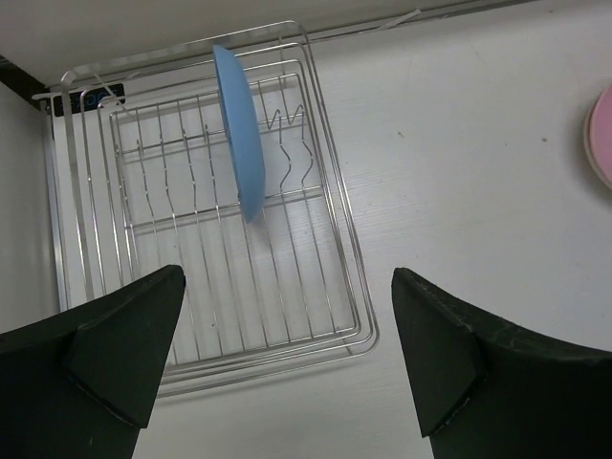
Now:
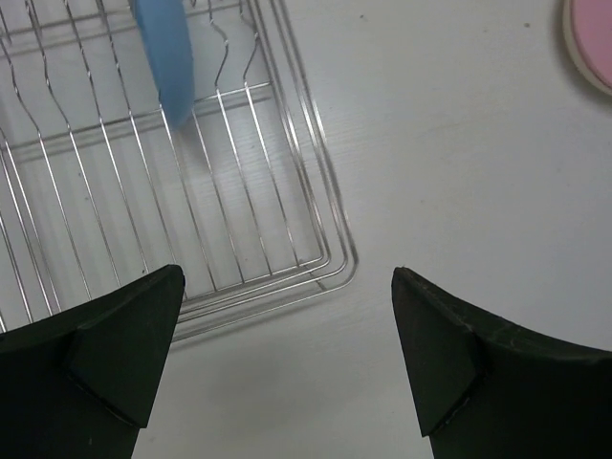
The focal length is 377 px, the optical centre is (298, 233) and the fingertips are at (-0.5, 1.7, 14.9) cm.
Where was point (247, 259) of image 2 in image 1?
[294, 322]
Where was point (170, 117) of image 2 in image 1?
[244, 204]
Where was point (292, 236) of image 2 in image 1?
[331, 307]
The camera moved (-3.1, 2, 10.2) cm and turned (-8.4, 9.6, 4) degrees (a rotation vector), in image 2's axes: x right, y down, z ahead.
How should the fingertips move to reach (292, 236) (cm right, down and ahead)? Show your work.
Match in image 1: (331, 307)
Lens distortion: small
Corrected for the turn = (331, 307) rotated by (8.4, -9.6, -4) degrees = (271, 250)
Parallax in x = 271 − 292 = -21 px
Pixels from centre = 271 − 298 = -27 px
Depth = (focal length × move right − pixels from centre × move ahead) ÷ parallax = (377 × (-3.1) − (-27) × 10.2) ÷ (-21) = (-1168.7 − (-275.4)) ÷ (-21) = -893.3 ÷ (-21) = 42.5 cm
Right of the camera = (x − centre x) × depth ÷ focal length = (292 − 298) × 42.5 ÷ 377 = -0.7 cm
Down from the camera = (y − centre y) × depth ÷ focal length = (236 − 233) × 42.5 ÷ 377 = 0.3 cm
From the fingertips = (right, down, depth) − fingertips = (-0.7, 0.3, 42.5) − (-0.5, 1.7, 14.9) = (-0.2, -1.4, 27.6) cm
If I closed now, would that point be between the fingertips? no
